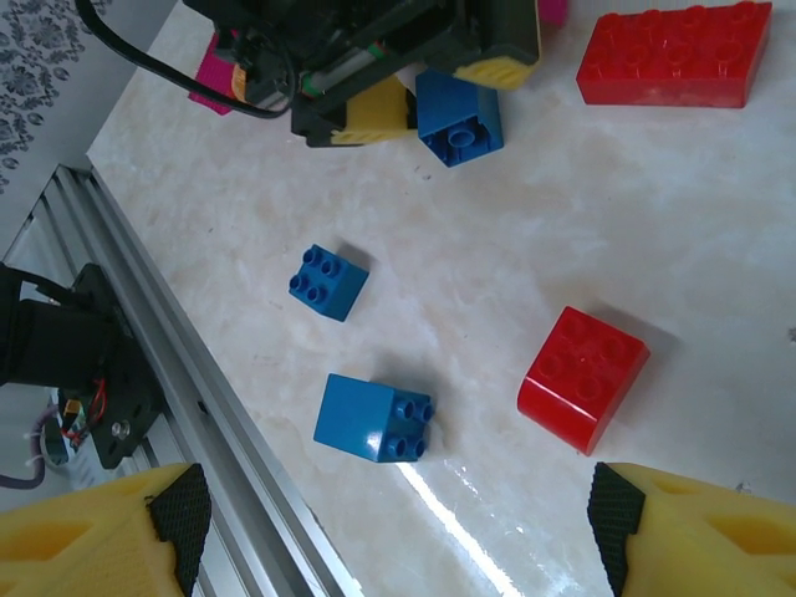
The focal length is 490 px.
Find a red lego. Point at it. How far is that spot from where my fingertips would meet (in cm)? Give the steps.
Where the fingertips would meet: at (401, 488), depth ~ 9.3 cm
Red lego: at (583, 377), depth ~ 17.9 cm
Ahead = object depth - fingertip depth = 17.9 - 9.3 = 8.6 cm
Right of the fingertips ~ 6.8 cm
Down from the fingertips ~ -0.8 cm
Total distance = sqrt(ahead**2 + right**2 + down**2) = sqrt(8.6**2 + 6.8**2 + (-0.8)**2) = 11.0 cm
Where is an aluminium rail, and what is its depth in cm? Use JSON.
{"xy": [185, 350], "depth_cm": 36.1}
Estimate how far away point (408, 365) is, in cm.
24.3
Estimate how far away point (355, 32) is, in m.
0.158
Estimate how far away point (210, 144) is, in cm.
40.3
